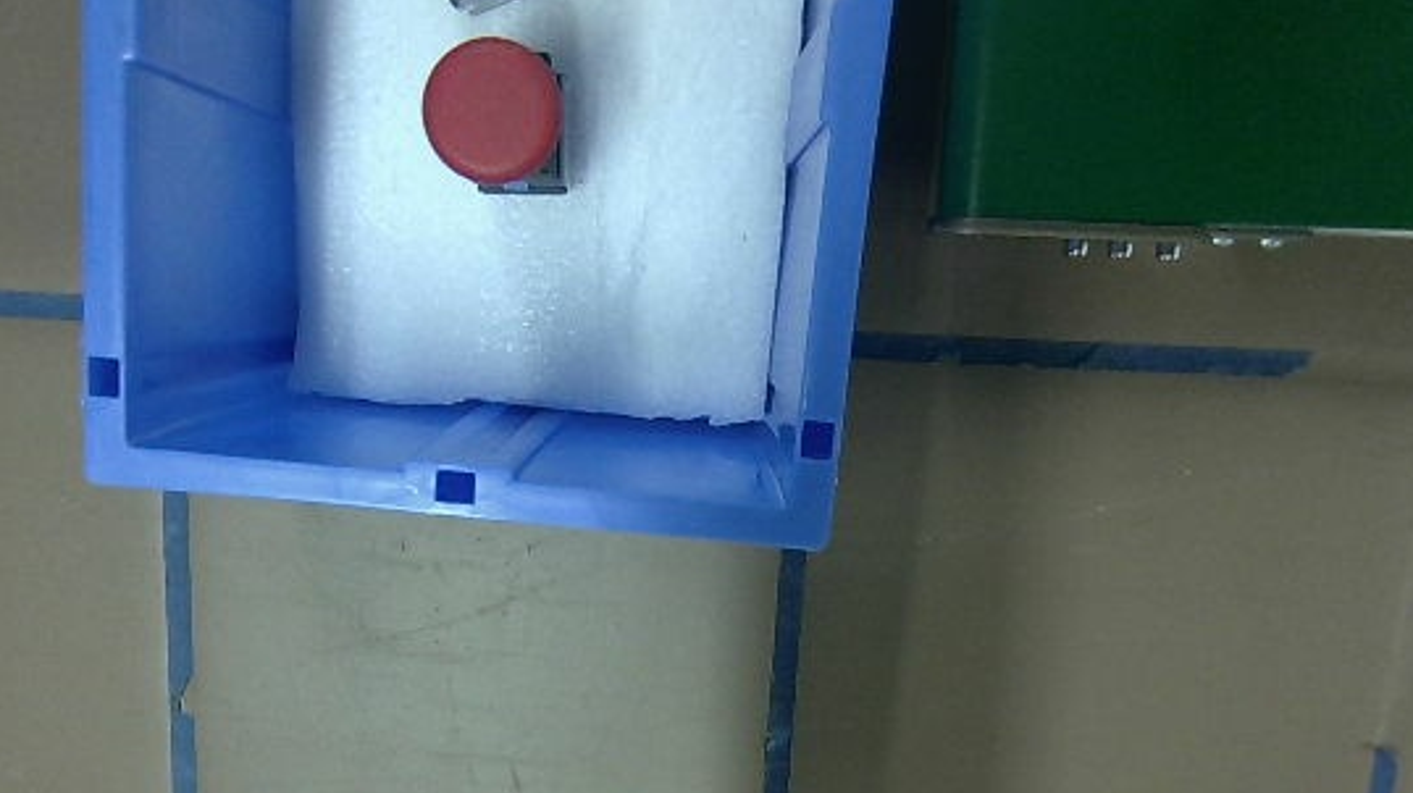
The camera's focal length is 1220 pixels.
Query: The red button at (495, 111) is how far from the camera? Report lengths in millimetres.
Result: About 332 millimetres.
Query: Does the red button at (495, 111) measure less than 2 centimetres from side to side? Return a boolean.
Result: False
